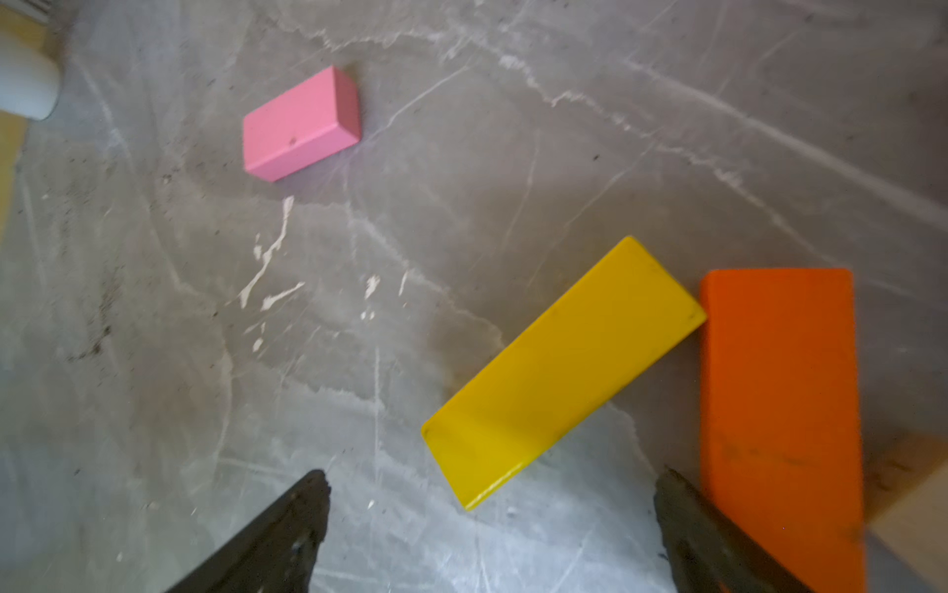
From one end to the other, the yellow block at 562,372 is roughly 8 cm.
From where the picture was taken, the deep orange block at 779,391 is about 8 cm away.
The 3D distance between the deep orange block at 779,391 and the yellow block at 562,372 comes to 5 cm.
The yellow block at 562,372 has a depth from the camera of 9 cm.
